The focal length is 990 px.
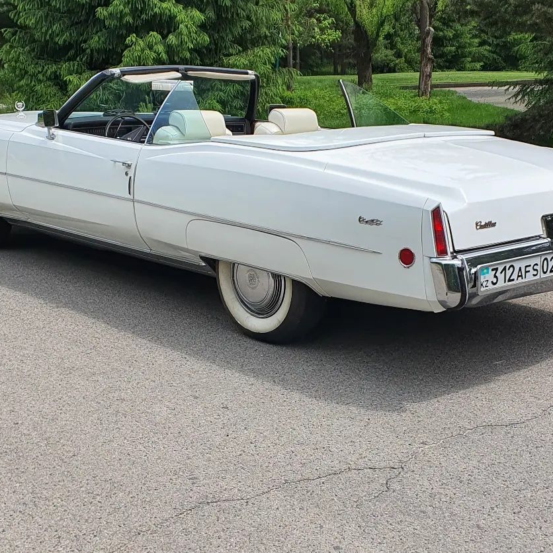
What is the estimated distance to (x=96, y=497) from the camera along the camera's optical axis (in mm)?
3594

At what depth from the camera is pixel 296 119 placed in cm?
618

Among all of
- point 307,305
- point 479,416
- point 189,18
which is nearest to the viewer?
point 479,416

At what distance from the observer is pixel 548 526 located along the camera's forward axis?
335 cm

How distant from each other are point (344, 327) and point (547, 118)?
11.6m

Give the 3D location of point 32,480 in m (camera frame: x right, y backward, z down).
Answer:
(-0.91, -3.73, 0.76)

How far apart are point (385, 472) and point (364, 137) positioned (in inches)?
96.7

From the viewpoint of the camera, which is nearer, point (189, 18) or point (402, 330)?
point (402, 330)

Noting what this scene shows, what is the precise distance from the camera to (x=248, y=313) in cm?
548

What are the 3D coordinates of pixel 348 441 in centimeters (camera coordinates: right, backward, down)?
(30, -408, 68)

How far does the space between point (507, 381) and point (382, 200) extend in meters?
1.08

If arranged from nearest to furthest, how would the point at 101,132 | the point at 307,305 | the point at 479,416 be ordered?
the point at 479,416 → the point at 307,305 → the point at 101,132

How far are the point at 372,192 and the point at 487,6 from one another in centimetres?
1050

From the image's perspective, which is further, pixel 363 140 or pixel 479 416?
pixel 363 140

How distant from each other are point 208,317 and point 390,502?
8.49 feet

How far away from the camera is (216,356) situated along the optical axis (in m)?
5.19

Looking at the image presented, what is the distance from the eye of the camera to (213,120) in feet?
19.3

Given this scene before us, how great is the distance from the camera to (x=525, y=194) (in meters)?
4.80

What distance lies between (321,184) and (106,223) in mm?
1800

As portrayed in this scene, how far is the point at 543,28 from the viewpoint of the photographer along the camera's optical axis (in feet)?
45.5

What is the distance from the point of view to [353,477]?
147 inches

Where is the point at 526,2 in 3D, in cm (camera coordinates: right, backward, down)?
(347, -1373, -379)

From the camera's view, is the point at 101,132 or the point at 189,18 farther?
the point at 189,18
